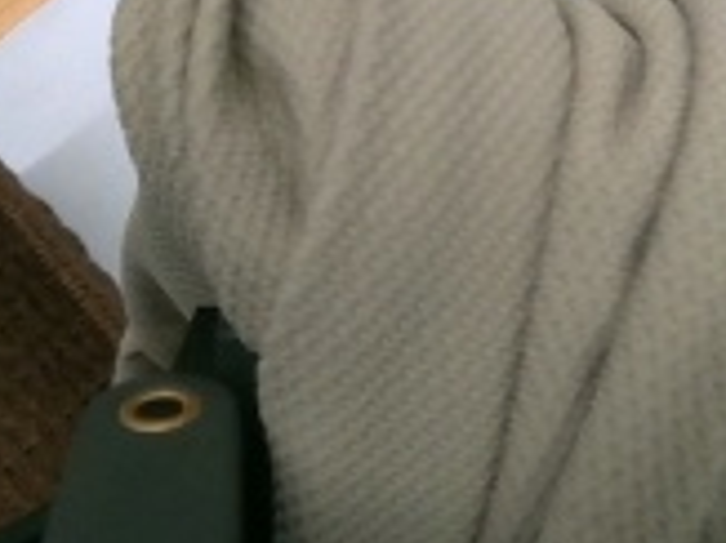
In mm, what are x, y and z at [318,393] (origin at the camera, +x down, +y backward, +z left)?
(9, -74, 3)

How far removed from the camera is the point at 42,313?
0.427 m

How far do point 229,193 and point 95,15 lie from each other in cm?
43.9

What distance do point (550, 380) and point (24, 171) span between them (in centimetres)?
42.7

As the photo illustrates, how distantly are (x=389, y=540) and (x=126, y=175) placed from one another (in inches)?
15.77

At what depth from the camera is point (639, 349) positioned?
0.069m

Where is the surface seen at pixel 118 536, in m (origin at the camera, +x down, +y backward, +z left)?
(0.017, -0.063, 0.015)

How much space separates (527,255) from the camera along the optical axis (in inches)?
2.87

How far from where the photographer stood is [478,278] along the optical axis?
0.073 metres

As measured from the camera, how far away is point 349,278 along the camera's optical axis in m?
0.072

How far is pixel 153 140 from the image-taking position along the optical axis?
0.082m

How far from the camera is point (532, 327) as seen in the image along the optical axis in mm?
72

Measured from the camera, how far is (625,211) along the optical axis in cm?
7.1

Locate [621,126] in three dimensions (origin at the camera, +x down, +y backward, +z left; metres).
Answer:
(-0.011, -0.074, -0.020)

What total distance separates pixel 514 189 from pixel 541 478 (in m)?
0.021

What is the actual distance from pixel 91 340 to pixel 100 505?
1.214 ft

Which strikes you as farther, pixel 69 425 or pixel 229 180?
pixel 69 425

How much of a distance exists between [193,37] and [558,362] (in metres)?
0.039

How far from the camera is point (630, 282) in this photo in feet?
0.234

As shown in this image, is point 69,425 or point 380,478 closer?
point 380,478

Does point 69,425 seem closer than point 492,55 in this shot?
No
